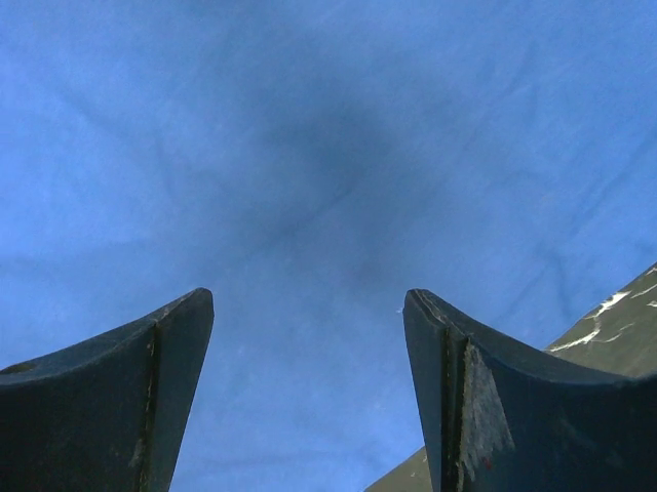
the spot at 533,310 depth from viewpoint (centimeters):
22.0
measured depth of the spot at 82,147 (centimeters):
20.2
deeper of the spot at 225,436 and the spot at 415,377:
spot at 225,436
